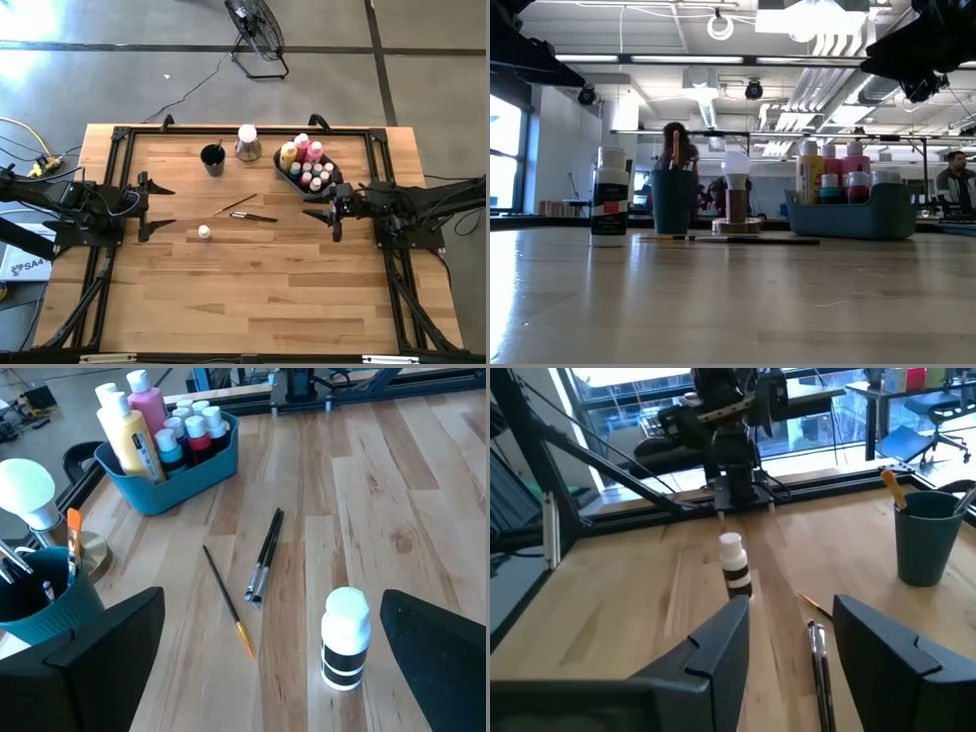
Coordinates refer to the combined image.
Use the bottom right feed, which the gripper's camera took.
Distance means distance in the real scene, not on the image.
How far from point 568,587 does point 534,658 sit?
0.492 feet

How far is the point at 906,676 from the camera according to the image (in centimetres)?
5.8

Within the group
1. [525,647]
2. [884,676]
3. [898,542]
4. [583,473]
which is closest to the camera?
[884,676]

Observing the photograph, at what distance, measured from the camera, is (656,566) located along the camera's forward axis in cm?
57.2

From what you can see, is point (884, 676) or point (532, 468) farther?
point (532, 468)

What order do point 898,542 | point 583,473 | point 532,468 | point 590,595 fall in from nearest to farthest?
point 898,542, point 590,595, point 532,468, point 583,473

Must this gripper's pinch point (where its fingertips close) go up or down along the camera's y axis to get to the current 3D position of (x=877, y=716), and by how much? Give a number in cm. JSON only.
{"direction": "down", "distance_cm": 2.0}

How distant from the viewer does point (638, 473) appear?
864mm

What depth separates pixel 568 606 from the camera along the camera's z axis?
516 millimetres

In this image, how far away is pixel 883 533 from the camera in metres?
0.533

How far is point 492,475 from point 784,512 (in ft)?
10.017

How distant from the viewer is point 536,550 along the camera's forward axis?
0.711m

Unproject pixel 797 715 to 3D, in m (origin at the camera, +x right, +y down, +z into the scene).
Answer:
(0.060, 0.153, 0.298)

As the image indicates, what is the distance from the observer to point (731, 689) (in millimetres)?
73

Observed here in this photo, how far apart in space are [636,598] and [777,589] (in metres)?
0.210

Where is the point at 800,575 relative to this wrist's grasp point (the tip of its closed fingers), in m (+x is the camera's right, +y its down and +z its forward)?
(0.079, 0.018, 0.372)

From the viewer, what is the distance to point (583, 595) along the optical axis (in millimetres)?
533

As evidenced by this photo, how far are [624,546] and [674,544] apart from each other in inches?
4.13

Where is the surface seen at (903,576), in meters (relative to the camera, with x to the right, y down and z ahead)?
(0.229, 0.036, 0.418)

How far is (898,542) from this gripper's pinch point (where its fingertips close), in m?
0.353

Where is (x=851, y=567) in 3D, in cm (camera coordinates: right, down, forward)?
(17.7, 2.6, 47.0)

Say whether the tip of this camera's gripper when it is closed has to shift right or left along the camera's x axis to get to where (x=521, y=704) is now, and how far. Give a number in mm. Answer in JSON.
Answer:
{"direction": "left", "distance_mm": 44}

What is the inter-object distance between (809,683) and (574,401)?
3.836 meters

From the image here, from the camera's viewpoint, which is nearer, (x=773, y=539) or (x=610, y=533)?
(x=773, y=539)

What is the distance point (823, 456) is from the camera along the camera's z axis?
345.6 centimetres

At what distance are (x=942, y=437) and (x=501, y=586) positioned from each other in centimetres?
391.0

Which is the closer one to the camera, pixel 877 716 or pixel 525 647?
pixel 877 716
